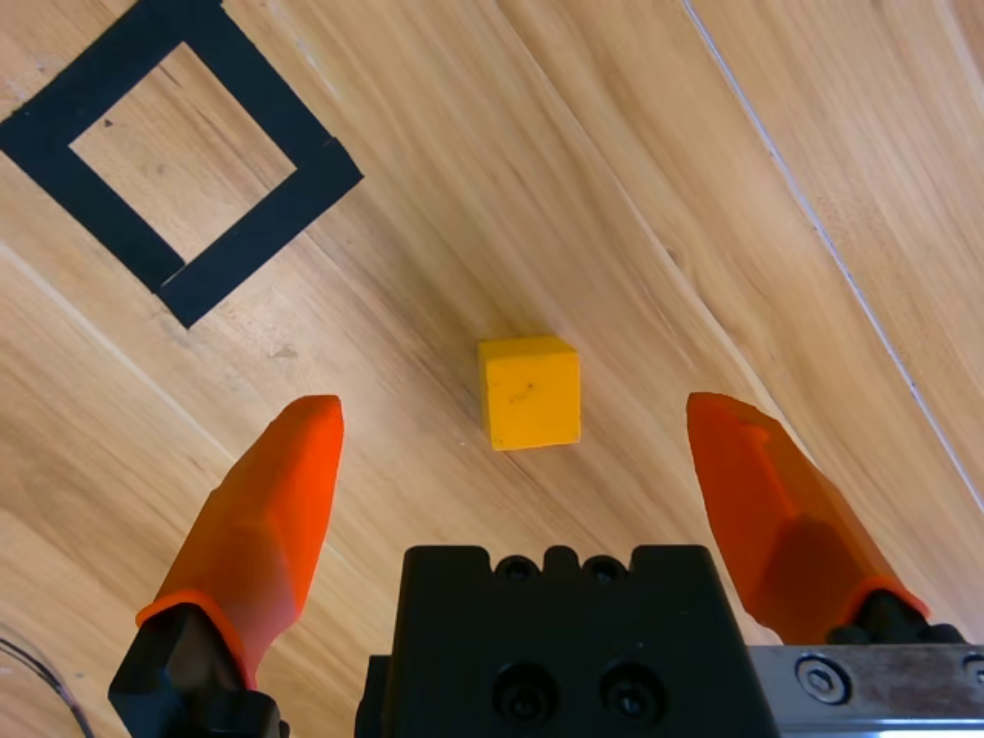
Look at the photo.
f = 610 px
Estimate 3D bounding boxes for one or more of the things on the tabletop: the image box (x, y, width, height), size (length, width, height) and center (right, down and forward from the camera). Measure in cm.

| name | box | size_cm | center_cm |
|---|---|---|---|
| yellow cube | [478, 337, 103, 113] | [4.3, 4.0, 3.9] | [1.4, 0.8, 26.9] |

